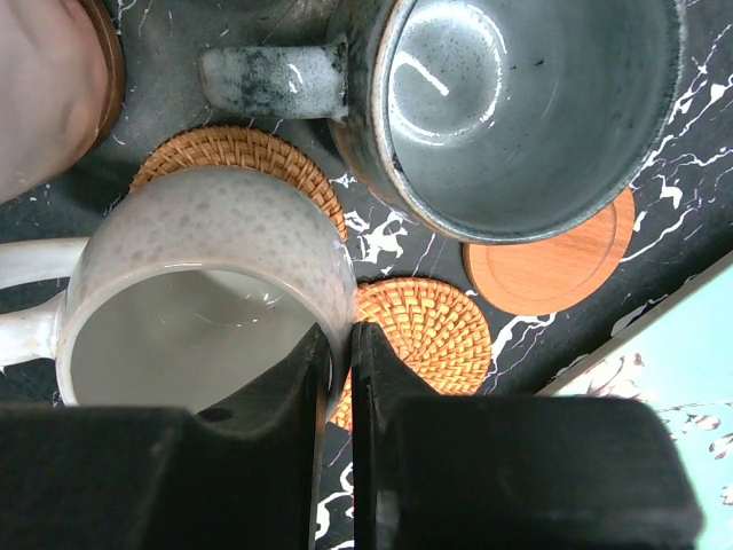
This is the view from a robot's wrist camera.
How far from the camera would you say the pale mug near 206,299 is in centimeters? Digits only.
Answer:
19.3
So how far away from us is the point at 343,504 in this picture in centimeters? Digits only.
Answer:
30.4
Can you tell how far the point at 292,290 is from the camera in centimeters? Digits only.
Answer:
11.8
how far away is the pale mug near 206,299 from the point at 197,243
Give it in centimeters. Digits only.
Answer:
8.5
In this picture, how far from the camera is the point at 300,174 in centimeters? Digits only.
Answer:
19.5
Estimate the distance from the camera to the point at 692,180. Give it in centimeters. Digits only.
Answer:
23.1
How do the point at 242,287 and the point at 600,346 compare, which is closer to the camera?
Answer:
point at 242,287
